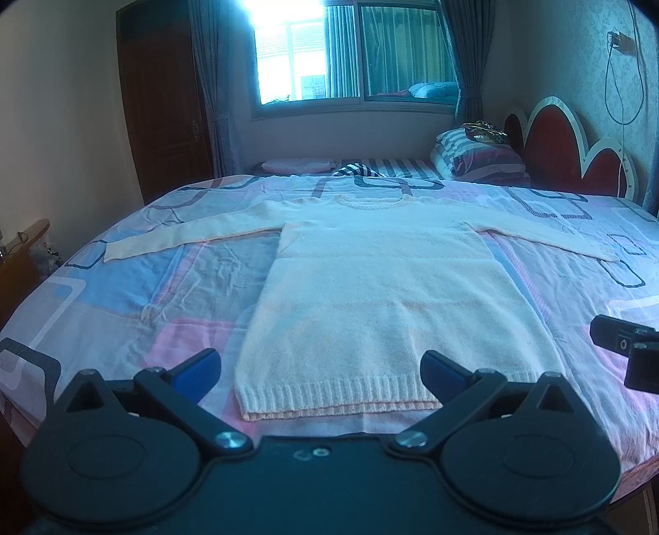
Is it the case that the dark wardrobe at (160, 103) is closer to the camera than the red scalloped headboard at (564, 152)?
no

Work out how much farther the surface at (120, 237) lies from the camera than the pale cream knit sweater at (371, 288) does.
17.7 cm

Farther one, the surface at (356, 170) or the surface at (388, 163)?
the surface at (388, 163)

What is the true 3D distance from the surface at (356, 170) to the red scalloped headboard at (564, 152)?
121.5 cm

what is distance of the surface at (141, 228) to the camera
62.0 cm

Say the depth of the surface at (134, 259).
50.2 cm

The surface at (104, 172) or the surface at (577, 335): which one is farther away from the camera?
the surface at (104, 172)

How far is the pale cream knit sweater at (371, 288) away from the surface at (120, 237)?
56.0 cm

